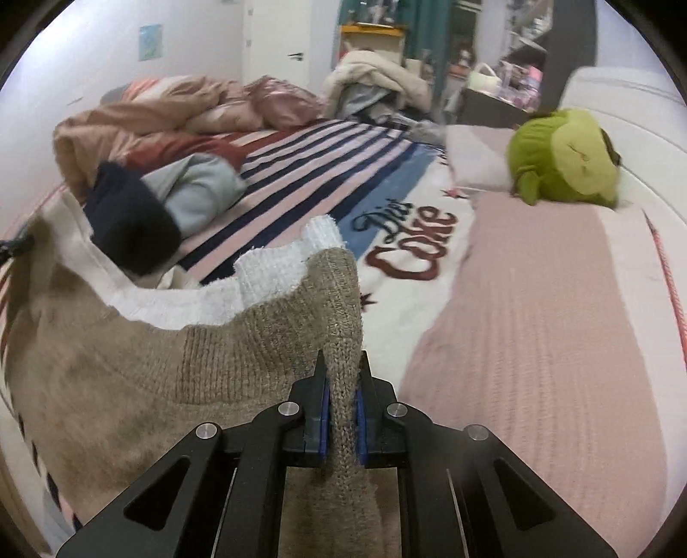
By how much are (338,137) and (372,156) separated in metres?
0.209

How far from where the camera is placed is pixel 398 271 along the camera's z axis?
1.109 ft

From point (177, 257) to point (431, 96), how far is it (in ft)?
5.987

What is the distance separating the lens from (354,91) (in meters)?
1.289

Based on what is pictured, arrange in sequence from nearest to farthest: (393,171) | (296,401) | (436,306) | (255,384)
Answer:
1. (296,401)
2. (255,384)
3. (436,306)
4. (393,171)

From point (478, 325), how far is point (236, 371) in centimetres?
19.0

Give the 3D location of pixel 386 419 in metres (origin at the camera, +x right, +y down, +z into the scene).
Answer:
(0.014, 0.039, 0.073)

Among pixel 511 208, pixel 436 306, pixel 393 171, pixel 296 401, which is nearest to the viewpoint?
pixel 296 401

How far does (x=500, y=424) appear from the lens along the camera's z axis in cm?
12.4

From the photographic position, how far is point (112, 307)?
0.172 meters

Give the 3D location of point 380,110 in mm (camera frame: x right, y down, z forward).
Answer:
(264, -1157, 1392)

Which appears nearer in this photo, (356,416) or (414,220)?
(356,416)

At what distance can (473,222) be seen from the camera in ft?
1.382

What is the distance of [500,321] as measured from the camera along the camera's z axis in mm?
194

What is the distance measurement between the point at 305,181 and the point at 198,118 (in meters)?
0.642

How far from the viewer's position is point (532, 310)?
0.639ft

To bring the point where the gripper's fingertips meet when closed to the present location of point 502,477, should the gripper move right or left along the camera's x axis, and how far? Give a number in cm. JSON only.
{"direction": "right", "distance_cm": 4.3}

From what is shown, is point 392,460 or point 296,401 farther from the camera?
point 296,401

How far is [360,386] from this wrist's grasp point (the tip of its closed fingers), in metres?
0.037

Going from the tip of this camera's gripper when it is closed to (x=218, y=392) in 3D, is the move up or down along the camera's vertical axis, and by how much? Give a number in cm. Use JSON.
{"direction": "down", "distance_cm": 2.6}

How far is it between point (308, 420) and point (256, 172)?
23.69 inches

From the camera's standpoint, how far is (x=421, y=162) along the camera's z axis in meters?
0.667

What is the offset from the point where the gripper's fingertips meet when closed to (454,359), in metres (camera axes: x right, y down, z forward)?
(0.088, 0.017, 0.058)

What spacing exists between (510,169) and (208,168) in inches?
21.68

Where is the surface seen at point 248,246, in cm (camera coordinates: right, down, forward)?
(-13.0, -6.5, 36.2)

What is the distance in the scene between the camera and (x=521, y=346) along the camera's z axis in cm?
16.7

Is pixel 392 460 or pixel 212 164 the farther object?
pixel 212 164
